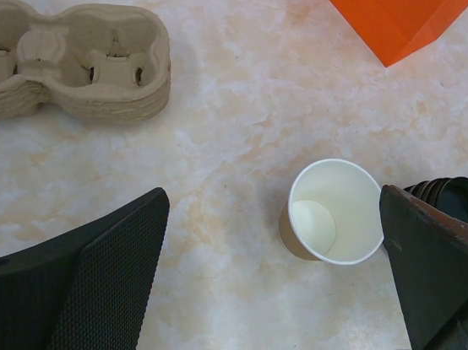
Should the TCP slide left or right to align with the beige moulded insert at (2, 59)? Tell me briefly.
Left, that's it.
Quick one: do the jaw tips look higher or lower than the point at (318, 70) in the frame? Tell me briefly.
The jaw tips are lower in the frame.
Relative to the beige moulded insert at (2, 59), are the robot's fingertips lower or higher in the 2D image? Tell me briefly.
The robot's fingertips are lower in the 2D image.
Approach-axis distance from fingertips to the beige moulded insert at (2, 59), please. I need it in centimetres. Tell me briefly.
The beige moulded insert at (2, 59): 20.3 cm.
